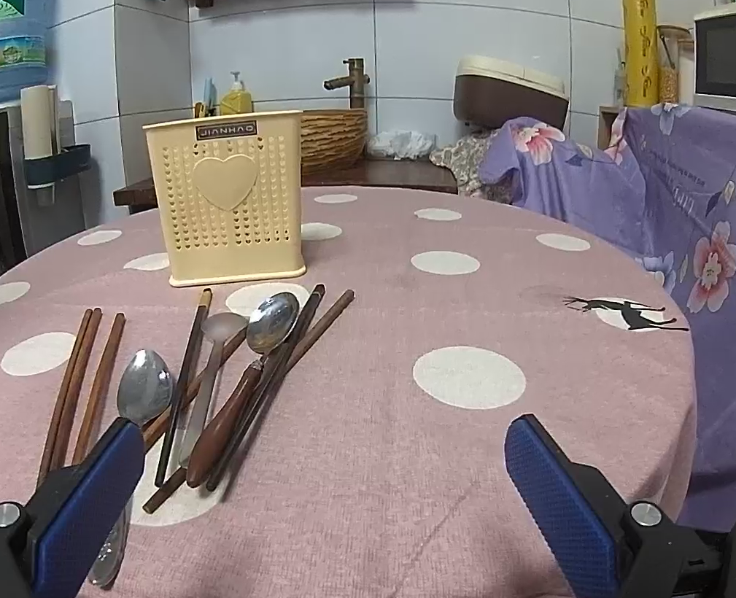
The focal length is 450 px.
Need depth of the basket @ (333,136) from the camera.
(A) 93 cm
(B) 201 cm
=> (A)
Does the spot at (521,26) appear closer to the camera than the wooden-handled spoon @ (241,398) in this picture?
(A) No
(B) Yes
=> (A)
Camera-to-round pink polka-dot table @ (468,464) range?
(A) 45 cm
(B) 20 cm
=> (B)
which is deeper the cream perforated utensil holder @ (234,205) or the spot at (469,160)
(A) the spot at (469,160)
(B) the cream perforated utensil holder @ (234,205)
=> (A)
